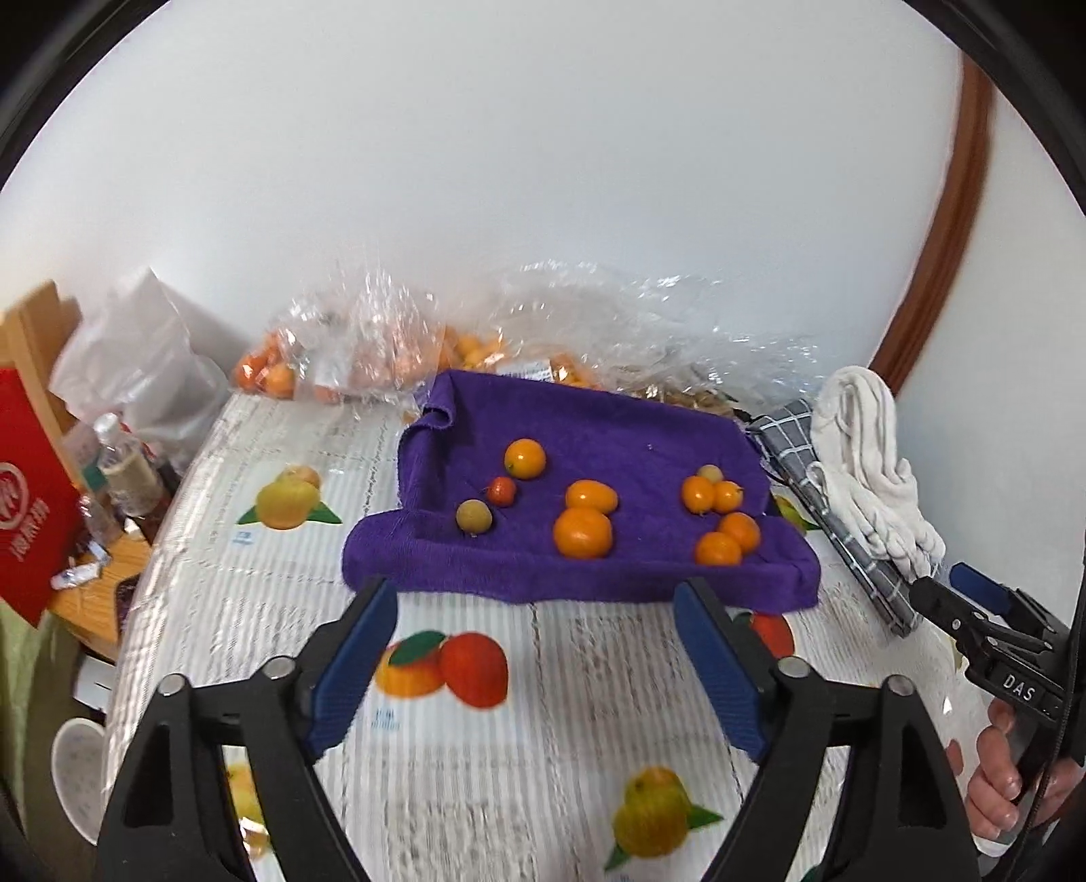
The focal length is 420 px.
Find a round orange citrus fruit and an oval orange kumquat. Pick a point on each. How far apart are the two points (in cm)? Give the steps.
Round orange citrus fruit: at (525, 458), depth ≈ 34.0 cm
Oval orange kumquat: at (591, 496), depth ≈ 32.4 cm
Gap in the image plane ≈ 6.0 cm
Depth gap = 34.0 − 32.4 = 1.6 cm
Total distance = √(gap in the image plane² + depth gap²) = √(6.0² + 1.6²) = 6.2 cm
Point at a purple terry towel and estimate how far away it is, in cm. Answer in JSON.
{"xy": [611, 435], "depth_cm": 42.6}
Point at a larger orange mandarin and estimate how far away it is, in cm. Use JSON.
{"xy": [582, 533], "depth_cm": 28.8}
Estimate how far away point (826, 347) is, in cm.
54.4
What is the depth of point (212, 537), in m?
0.248
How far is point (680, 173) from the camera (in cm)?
36.9
